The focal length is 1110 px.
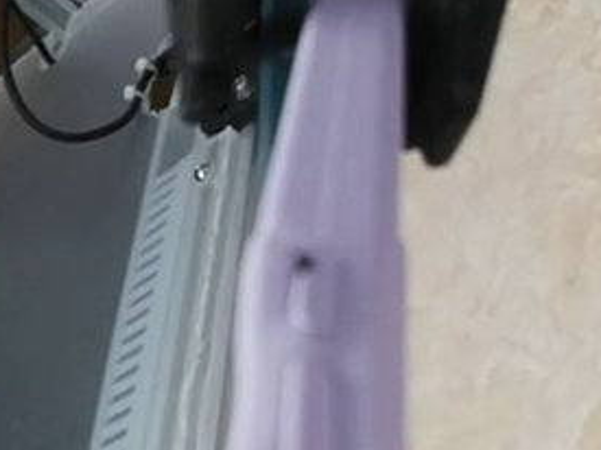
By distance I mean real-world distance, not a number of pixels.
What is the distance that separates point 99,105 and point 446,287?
0.39 metres

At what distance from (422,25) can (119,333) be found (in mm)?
393

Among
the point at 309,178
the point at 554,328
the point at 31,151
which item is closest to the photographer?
the point at 309,178

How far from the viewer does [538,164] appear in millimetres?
374

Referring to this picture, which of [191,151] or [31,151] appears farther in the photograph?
[31,151]

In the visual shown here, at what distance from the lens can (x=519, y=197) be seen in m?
0.37

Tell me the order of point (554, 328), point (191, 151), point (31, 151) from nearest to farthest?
point (554, 328) < point (191, 151) < point (31, 151)

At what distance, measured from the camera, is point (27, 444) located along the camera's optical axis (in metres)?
0.52

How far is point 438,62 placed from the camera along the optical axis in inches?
5.33

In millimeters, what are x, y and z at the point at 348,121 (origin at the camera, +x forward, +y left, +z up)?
(103, -4, 10)

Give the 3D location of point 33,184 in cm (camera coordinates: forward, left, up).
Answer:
(71.2, 17.3, 2.6)

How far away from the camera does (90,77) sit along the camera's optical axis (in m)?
0.75

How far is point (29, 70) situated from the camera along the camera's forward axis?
87.1cm

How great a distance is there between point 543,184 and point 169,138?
10.97 inches

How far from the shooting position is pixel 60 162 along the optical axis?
0.70 metres

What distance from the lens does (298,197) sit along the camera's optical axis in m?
0.09

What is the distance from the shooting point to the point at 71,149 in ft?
2.30

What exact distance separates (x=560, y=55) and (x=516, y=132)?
0.03m

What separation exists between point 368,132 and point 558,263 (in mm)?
250

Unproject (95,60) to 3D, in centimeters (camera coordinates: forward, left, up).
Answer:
(76.8, 14.4, 11.5)

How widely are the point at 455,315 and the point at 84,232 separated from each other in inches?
11.87
